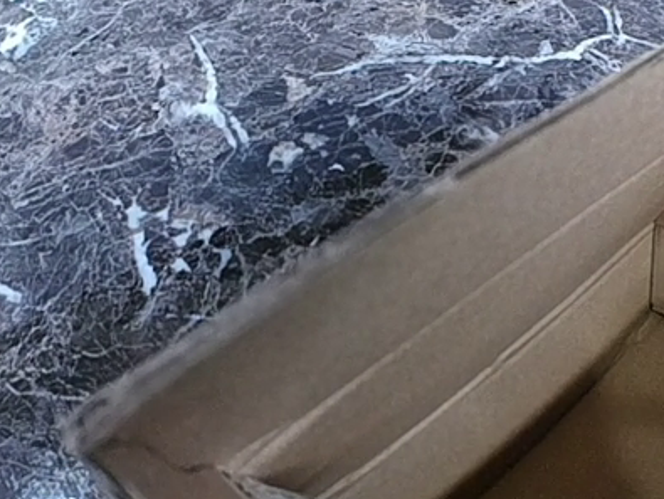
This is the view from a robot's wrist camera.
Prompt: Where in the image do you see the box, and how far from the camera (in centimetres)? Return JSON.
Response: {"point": [567, 351], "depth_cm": 18.8}

